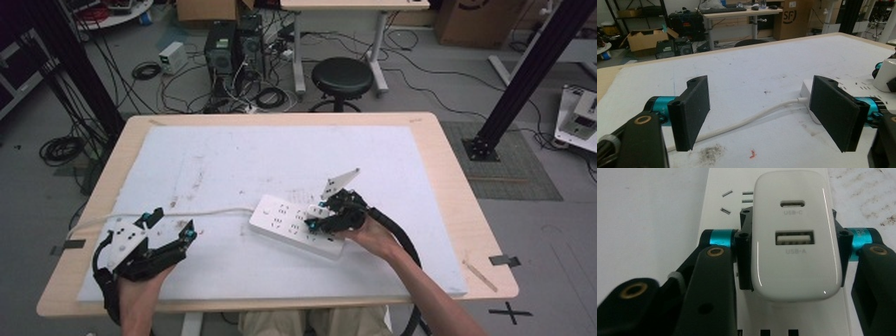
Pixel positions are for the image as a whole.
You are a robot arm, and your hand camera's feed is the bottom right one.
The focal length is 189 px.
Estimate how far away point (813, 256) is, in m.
0.07
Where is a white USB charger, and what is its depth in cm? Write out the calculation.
Location: (795, 241)
Opposite edges: (752, 235), (835, 235)
Apparent size = 835 − 752 = 83 px
True size ≈ 3.5 cm
Depth = focal length × true size ÷ apparent size = 189 × 3.5 ÷ 83 = 8.0 cm
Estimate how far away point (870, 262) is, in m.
0.07
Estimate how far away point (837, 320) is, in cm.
9.3
